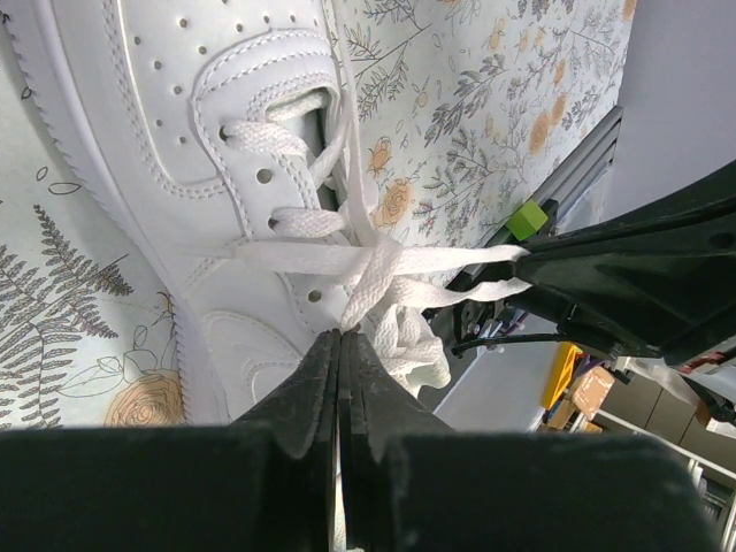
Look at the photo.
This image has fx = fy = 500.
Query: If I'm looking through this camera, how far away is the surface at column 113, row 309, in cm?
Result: 19.0cm
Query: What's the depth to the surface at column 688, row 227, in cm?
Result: 20.5cm
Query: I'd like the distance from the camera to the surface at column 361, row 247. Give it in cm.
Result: 13.9cm
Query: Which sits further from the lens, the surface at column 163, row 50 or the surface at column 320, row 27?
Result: the surface at column 320, row 27
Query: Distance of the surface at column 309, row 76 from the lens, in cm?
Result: 13.6cm
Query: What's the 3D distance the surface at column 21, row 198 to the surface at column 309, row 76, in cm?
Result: 10.0cm
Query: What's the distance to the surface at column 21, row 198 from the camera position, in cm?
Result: 15.3cm
